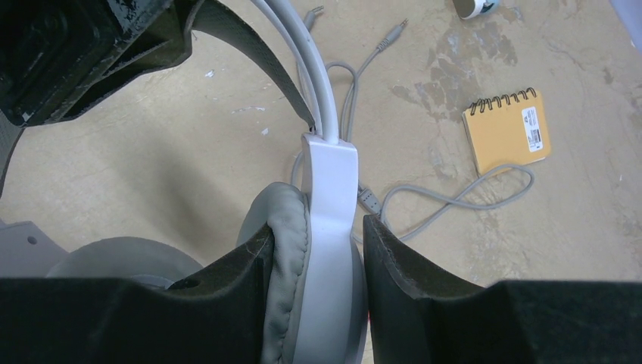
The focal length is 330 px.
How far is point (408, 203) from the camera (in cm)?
35.1
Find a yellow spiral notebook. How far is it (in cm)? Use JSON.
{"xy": [504, 119], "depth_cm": 37.1}
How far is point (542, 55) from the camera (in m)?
0.40
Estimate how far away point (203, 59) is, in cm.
29.9
